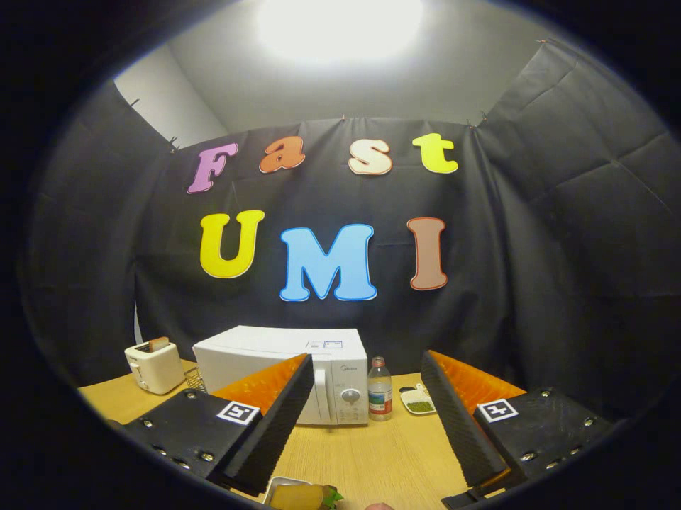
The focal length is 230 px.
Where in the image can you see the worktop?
(370, 452)

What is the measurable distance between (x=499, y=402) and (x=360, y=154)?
1038mm

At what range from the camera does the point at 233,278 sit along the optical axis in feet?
2.775

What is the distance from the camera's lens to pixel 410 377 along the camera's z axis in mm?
672

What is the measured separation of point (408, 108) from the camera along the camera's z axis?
1.716m

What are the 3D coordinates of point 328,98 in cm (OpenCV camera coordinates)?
(-17.9, -175.5, 177.8)

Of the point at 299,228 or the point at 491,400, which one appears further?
the point at 299,228

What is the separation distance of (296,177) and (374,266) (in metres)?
0.538

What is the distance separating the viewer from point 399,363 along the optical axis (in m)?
0.725

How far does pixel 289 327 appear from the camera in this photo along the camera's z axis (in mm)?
792

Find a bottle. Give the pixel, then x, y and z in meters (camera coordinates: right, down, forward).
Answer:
[379, 389], at (0.078, 0.343, 0.428)

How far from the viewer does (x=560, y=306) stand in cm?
42.0

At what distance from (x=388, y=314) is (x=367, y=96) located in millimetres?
2169

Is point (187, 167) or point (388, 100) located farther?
point (388, 100)

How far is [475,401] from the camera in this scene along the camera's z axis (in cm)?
7.1

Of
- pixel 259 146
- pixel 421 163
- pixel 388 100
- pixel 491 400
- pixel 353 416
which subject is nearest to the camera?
pixel 491 400

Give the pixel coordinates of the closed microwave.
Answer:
[345, 376]

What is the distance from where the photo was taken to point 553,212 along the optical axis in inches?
18.19

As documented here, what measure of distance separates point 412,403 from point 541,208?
2.560 ft

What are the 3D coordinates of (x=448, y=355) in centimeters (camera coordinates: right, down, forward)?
(38.9, 42.9, 71.3)
